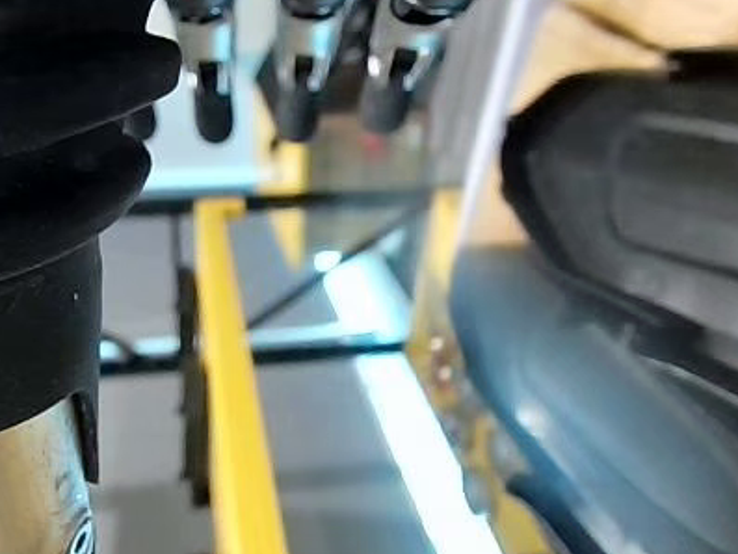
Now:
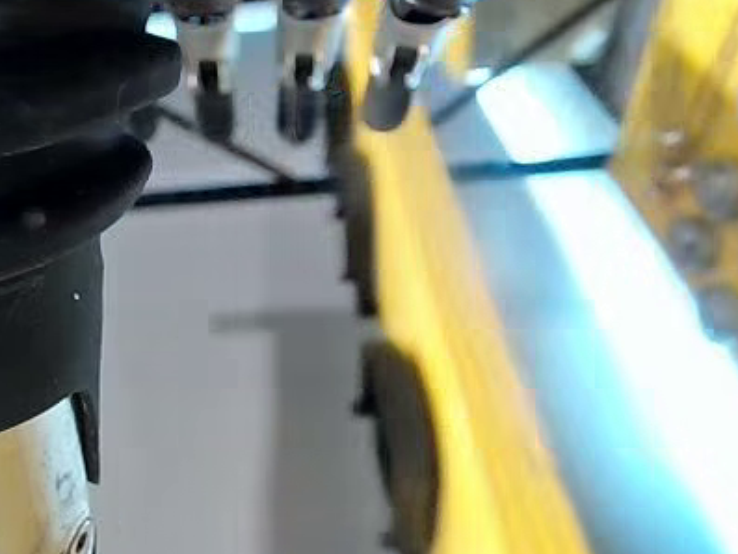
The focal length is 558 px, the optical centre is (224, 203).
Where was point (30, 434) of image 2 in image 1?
on the gripper
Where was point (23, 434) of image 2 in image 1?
on the gripper
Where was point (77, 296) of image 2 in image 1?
on the gripper
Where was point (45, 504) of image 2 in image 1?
on the gripper
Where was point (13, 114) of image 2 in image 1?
on the gripper
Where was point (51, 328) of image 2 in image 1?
on the gripper
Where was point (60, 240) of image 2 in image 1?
on the gripper
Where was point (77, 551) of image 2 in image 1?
on the gripper
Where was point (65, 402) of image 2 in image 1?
on the gripper
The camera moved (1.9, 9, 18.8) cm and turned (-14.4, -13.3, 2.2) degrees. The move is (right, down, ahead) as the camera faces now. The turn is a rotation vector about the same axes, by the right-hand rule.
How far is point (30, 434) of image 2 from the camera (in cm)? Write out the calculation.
Same point in image 1: it moves with the camera, so can't triangulate
Depth by eye ≈ 9.6 cm
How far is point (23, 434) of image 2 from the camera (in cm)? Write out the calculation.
Same point in image 1: it moves with the camera, so can't triangulate
Depth by eye ≈ 9.5 cm
